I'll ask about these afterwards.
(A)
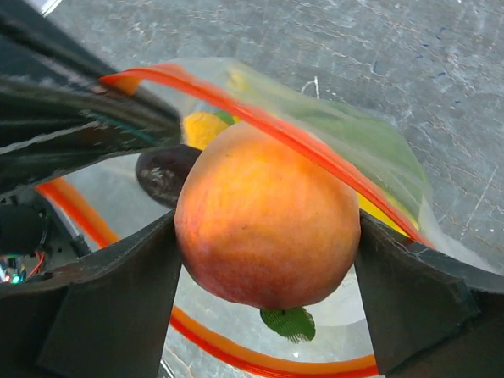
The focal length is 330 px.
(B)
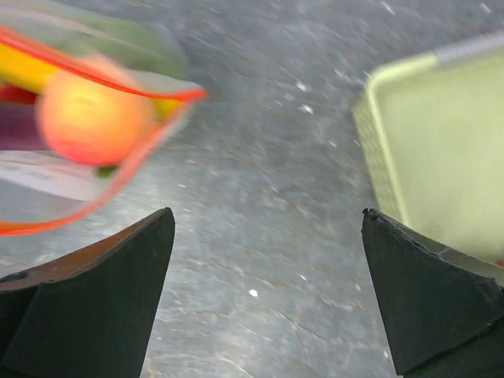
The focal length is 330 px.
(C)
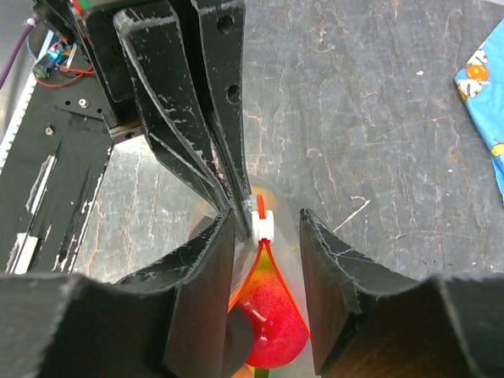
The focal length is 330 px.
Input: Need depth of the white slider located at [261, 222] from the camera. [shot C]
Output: 14 centimeters
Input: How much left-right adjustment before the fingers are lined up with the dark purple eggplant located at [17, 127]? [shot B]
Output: left by 17 centimeters
